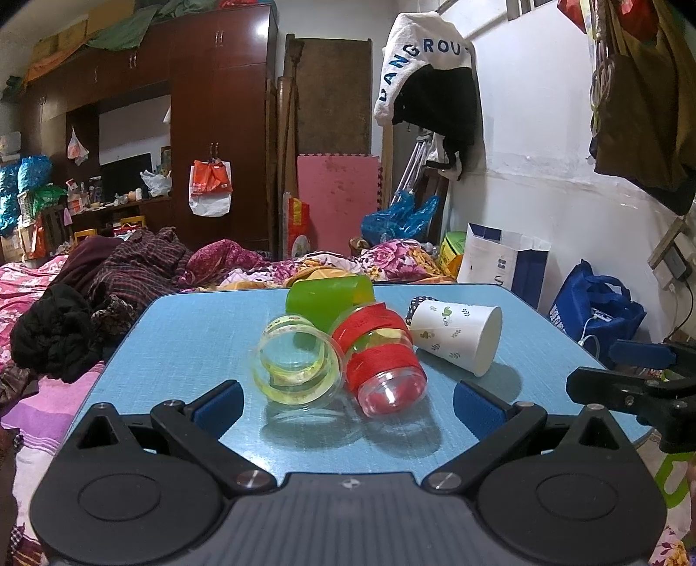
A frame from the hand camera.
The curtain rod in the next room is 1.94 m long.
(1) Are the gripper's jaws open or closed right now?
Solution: The gripper is open.
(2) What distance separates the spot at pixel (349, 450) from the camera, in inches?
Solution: 8.6 inches.
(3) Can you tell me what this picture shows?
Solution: A black gripper reaches toward several cups and clear containers lying on a light blue surface in a cluttered room with clothes, bags and a dark wooden cabinet.
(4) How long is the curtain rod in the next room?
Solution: The curtain rod in the next room is 1.94 m long.
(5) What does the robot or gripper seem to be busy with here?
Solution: Picking up or sorting cups
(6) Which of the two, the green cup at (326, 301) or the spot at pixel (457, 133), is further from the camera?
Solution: The spot at pixel (457, 133).
